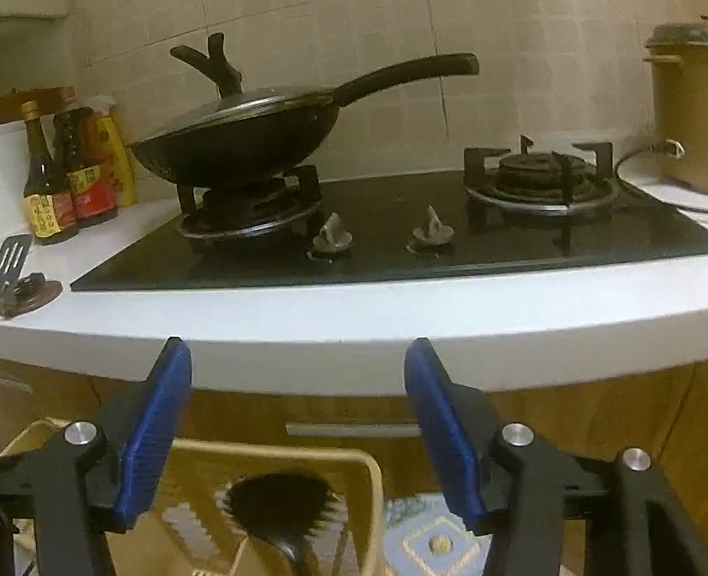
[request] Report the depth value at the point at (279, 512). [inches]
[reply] About 6.5 inches.
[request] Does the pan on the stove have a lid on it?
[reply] Yes, it does
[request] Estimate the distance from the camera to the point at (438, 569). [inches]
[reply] About 9.2 inches.
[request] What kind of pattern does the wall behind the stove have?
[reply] Square tiles
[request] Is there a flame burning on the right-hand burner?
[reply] No, the right-hand burner is not lit.
